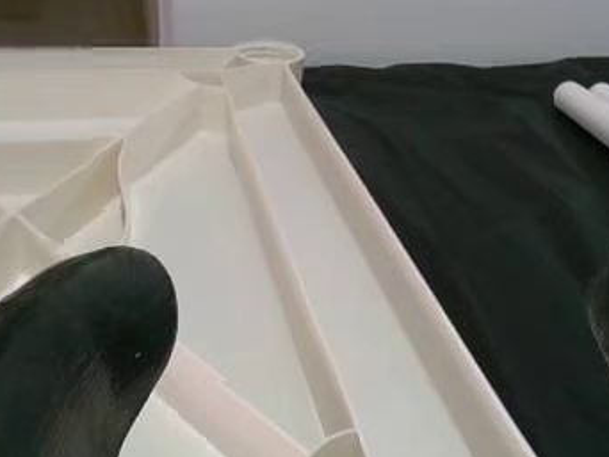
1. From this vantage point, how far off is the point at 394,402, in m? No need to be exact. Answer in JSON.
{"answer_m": 0.24}
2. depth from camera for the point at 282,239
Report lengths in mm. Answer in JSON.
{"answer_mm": 312}
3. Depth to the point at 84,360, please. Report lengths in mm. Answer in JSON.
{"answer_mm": 76}
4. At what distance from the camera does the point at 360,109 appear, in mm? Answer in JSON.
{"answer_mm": 512}
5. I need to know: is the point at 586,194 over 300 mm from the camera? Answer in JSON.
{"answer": true}
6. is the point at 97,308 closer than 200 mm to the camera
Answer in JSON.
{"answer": true}
